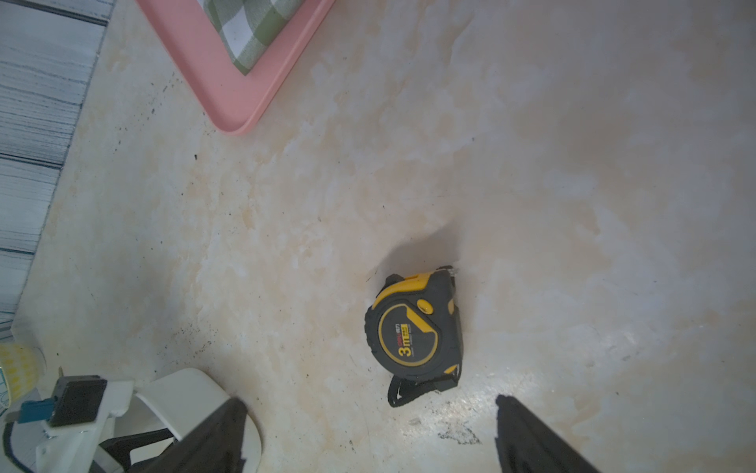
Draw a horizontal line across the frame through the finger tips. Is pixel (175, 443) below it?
Yes
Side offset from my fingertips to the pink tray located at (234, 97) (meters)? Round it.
Left 0.12 m
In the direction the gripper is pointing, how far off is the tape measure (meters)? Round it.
Approximately 0.06 m
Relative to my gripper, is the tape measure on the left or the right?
Right
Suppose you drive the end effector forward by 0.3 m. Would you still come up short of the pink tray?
No
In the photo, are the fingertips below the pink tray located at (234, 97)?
Yes
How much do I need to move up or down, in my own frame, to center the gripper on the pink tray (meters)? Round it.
Up 0.10 m
